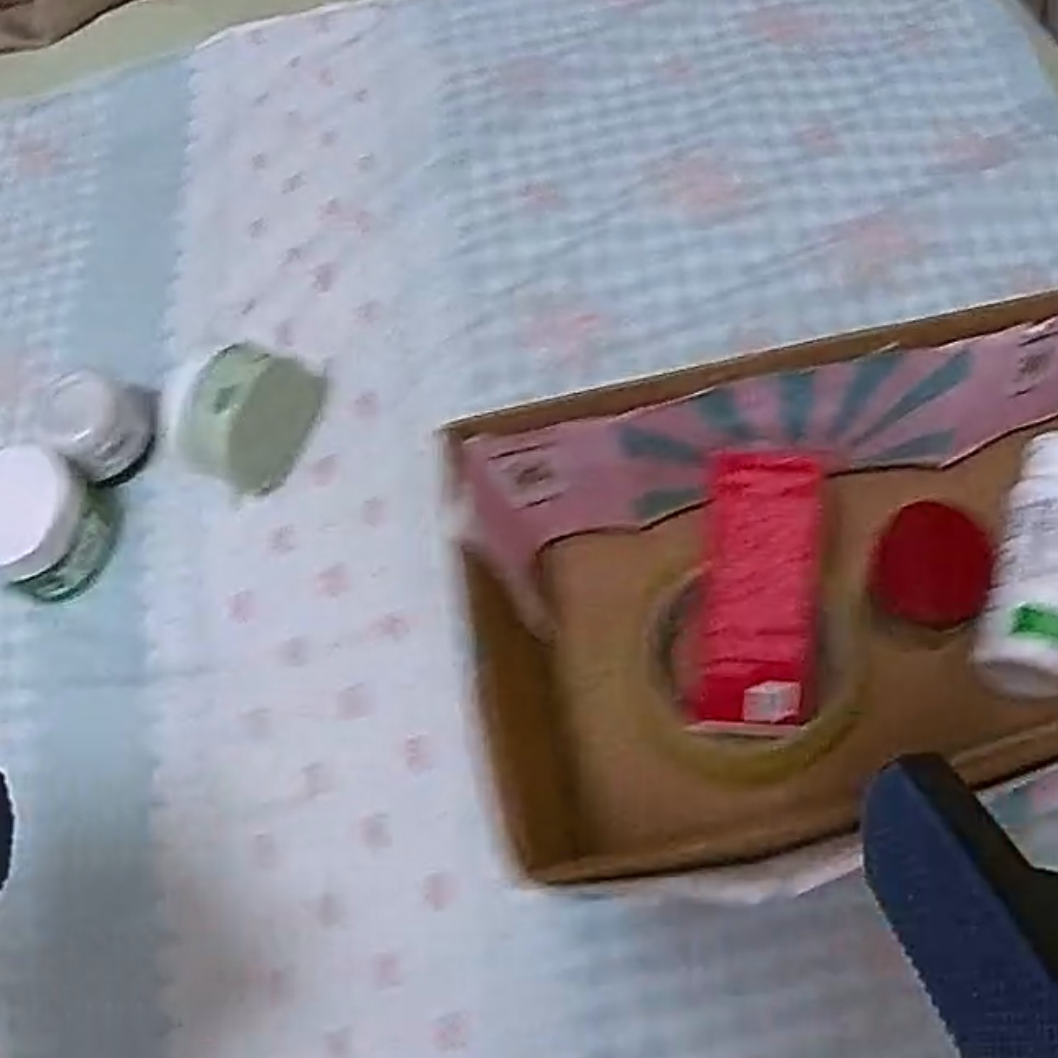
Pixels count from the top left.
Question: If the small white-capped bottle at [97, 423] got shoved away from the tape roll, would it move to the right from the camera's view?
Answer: No.

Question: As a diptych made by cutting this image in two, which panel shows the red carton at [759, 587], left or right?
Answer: Right.

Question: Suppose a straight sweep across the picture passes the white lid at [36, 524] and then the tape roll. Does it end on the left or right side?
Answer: Right.

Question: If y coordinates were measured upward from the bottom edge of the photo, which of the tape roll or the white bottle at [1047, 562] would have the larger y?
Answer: The white bottle.

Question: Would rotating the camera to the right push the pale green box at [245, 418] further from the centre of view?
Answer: Yes.

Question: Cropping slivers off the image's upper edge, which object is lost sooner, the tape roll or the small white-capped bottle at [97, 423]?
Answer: The small white-capped bottle.

